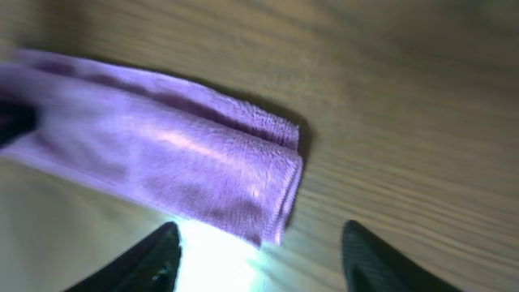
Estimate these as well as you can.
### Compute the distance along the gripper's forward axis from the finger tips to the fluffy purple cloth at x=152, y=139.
Still 12.7 cm.

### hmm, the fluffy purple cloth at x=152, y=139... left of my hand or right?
Left for the fluffy purple cloth at x=152, y=139.

